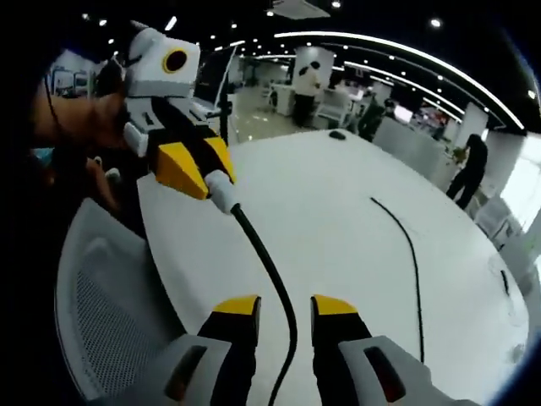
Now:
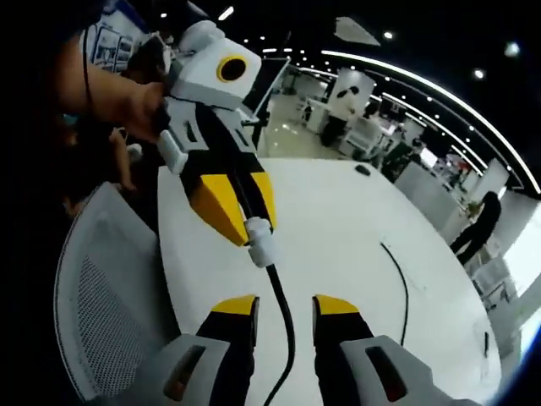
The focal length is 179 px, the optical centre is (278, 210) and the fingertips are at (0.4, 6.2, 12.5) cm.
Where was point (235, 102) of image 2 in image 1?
[185, 89]
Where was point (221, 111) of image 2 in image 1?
[173, 99]
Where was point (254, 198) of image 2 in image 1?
[210, 156]
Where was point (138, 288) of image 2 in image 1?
[135, 294]
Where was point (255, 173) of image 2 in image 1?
[209, 138]
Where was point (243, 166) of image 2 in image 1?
[197, 135]
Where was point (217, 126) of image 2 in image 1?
[171, 110]
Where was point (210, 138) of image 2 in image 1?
[166, 120]
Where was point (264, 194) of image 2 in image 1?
[218, 152]
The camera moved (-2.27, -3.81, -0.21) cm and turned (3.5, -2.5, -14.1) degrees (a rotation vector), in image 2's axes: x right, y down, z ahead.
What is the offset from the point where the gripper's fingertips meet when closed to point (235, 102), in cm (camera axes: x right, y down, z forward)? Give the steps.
Match in image 1: (185, 89)
Lens distortion: too large to triangulate
Estimated depth ≈ 14.2 cm
Right of the camera ≈ -4.0 cm
Down from the camera ≈ -10.0 cm
From the fingertips = (right, down, depth) - fingertips = (-4.0, -10.0, 14.2) - (0.4, 6.2, 12.5) = (-4.4, -16.2, 1.7) cm
If I closed now, would that point be between the fingertips? no
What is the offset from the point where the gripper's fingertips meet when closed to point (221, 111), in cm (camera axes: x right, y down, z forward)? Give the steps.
Match in image 1: (173, 99)
Lens distortion: too large to triangulate
Estimated depth ≈ 13.9 cm
Right of the camera ≈ -5.2 cm
Down from the camera ≈ -9.0 cm
From the fingertips = (right, down, depth) - fingertips = (-5.2, -9.0, 13.9) - (0.4, 6.2, 12.5) = (-5.6, -15.2, 1.4) cm
If I closed now, would that point be between the fingertips? no
